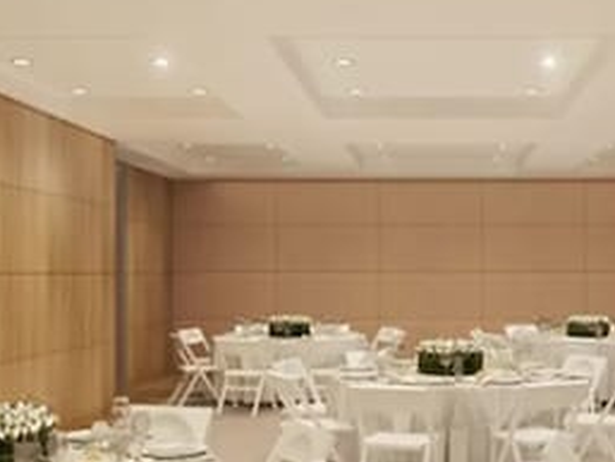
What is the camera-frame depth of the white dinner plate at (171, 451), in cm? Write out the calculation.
Edge pixels: (143, 450), (207, 449)
True span across the line of sight ≈ 26.3 cm
Apparent span = sqrt((207 - 143)^2 + (450 - 449)^2) = 64 px
Focal length ≈ 940 px
Distance from the camera = focal length * true span / apparent span = 940 * 26.3 / 64 = 386.3 cm
